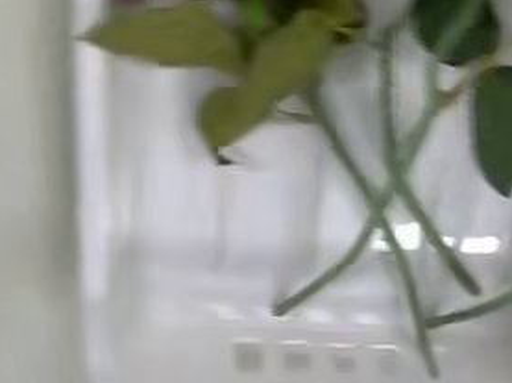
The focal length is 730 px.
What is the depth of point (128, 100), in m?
0.375
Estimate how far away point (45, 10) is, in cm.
36.3
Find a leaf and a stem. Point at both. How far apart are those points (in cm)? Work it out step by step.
Leaf: pixel (503, 117), depth ≈ 35.8 cm
Stem: pixel (316, 106), depth ≈ 36.8 cm
Offset in the image plane ≈ 9.1 cm
Depth offset = 36.8 - 35.8 = 1.0 cm
Total distance = √(offset in the image plane² + depth offset²) = √(9.1² + 1.0²) = 9.2 cm
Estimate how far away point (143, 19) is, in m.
0.319
